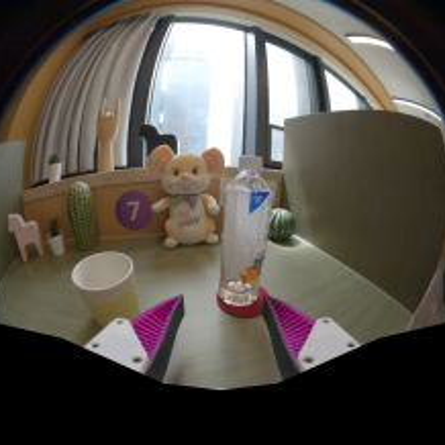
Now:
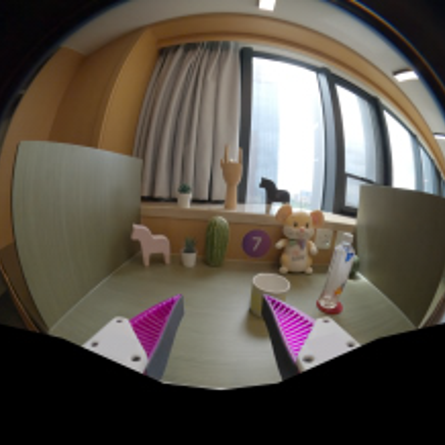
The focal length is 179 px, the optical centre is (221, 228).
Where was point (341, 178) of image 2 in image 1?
[265, 131]
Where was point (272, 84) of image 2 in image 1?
[186, 44]
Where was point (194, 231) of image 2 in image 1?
[64, 209]
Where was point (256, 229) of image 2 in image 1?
[130, 191]
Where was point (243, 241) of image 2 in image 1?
[117, 210]
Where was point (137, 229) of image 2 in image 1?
[11, 219]
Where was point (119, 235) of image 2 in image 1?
[2, 231]
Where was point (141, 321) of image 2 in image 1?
on the gripper
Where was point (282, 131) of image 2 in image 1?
[190, 86]
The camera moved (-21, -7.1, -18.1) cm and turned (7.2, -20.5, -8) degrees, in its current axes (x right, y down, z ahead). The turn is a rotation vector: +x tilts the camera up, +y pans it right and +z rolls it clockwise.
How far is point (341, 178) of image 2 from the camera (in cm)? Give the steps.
Same point in image 1: (265, 131)
Lens distortion: too large to triangulate
Estimated depth ≈ 110.7 cm
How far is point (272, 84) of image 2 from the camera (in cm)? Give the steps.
Same point in image 1: (186, 44)
Lens distortion: too large to triangulate
Estimated depth ≈ 106.9 cm
